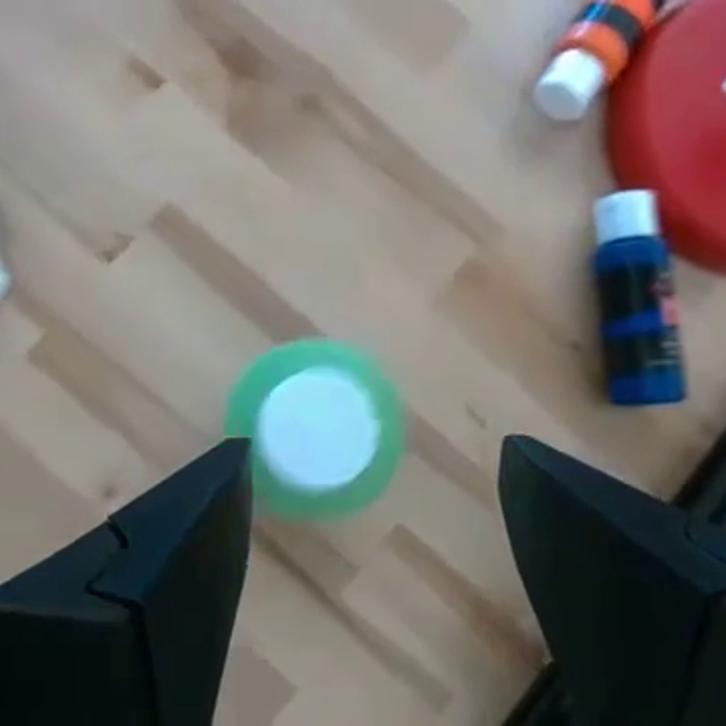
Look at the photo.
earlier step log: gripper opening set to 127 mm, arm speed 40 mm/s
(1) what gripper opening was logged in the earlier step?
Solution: 127 mm
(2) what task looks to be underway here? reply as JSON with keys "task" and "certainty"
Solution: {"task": "possibly positioning the open gripper to pick up the round green and white object", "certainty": "low"}
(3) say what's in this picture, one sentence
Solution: A wrist camera view of a wooden surface with dark gripper fingers at the bottom and several small colourful items lying around.
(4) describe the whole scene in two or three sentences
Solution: Two black gripper fingers reach in from the bottom corners over a light wood surface, with a round green object with a white centre between them. To the right are a blue bottle and an orange bottle, both with white caps, next to a red rounded object cut off by the frame. The image is a bit blurry.
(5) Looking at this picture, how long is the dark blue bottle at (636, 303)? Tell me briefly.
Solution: 10 centimetres.
